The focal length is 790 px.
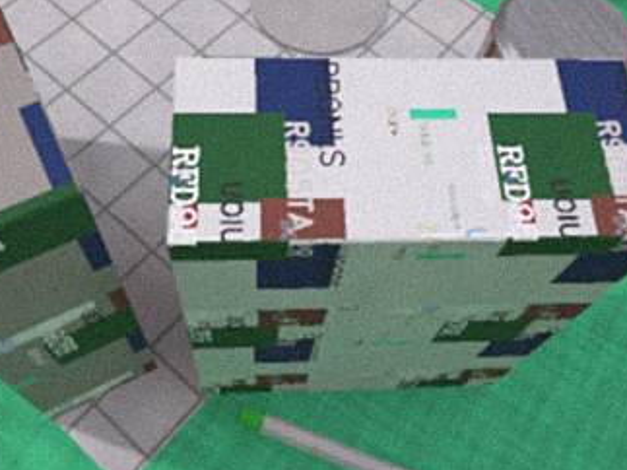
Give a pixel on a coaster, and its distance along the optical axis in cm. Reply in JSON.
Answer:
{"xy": [317, 0], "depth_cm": 49.4}

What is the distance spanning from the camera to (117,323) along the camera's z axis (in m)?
0.317

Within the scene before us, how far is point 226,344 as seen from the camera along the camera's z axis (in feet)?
1.031

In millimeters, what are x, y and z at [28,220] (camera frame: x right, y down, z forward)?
(-78, -4, 214)

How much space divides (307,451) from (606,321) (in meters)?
0.175

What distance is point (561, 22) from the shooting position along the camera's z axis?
1.155 feet

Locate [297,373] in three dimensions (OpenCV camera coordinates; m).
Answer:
(-0.007, 0.063, 0.366)

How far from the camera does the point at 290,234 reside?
0.221 meters

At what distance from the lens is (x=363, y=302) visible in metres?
0.272

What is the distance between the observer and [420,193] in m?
0.228

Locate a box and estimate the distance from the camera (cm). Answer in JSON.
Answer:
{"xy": [398, 214], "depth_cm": 22.5}

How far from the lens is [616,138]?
0.790 feet

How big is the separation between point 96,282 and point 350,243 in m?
0.100

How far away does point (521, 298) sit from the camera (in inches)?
10.87
